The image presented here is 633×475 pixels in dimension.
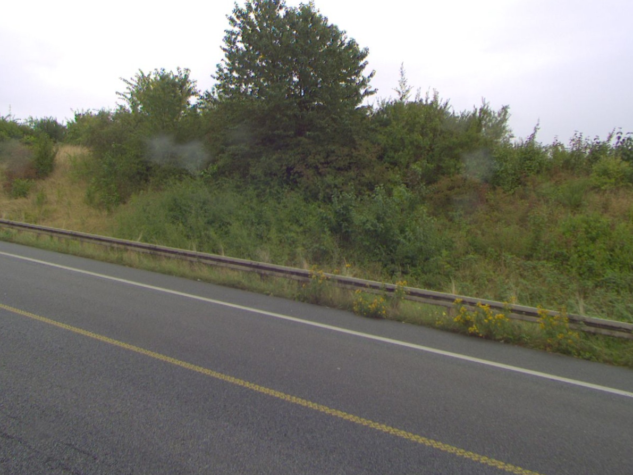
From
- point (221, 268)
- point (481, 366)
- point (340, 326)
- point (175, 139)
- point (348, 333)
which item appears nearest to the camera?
point (481, 366)

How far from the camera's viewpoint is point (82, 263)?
1513 centimetres

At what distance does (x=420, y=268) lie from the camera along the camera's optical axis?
637 inches

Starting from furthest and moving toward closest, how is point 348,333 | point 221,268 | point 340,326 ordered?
point 221,268 → point 340,326 → point 348,333

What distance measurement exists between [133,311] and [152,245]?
8.51 meters

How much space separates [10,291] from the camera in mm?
8606

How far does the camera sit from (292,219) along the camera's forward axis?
20.2m

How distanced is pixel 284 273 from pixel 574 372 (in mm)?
7579

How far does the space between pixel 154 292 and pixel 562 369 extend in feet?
26.0

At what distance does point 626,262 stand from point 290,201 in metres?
11.0

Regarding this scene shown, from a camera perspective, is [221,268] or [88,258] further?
[88,258]

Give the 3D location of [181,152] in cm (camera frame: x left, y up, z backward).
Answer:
(724, 439, -2757)

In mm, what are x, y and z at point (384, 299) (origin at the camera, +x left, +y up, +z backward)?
(-1500, -1340, -11903)

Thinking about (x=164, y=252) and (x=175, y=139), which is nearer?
(x=164, y=252)

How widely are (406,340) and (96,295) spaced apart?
5725 mm

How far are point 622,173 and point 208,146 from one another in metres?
18.7

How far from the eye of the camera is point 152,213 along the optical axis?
2204cm

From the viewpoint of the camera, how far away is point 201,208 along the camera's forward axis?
64.1ft

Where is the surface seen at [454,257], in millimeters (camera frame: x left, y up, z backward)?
(-4345, -614, -17037)

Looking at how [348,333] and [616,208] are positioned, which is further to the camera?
[616,208]

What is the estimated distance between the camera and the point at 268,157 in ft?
74.3

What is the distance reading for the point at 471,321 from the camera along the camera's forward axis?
37.4ft

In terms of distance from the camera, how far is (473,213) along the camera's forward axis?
19689mm
